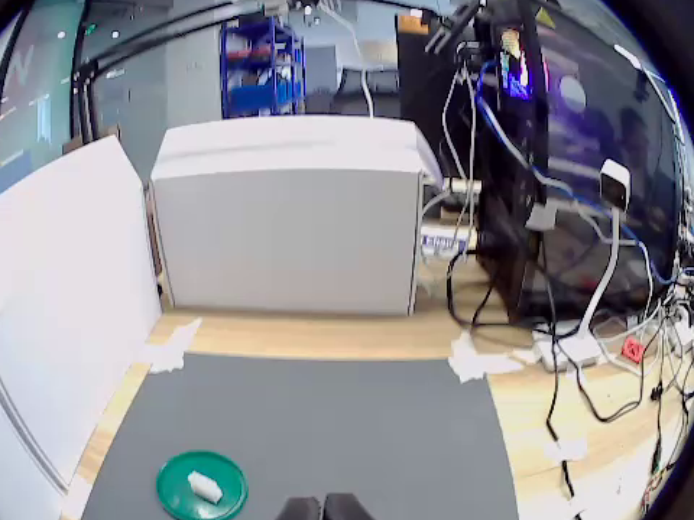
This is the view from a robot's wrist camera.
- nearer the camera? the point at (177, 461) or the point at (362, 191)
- the point at (177, 461)
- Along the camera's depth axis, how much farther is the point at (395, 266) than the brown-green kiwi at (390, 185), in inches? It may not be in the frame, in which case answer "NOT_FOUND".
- NOT_FOUND
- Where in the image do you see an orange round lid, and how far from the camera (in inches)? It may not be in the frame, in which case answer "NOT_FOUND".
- NOT_FOUND
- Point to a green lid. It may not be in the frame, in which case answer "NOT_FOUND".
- (177, 493)
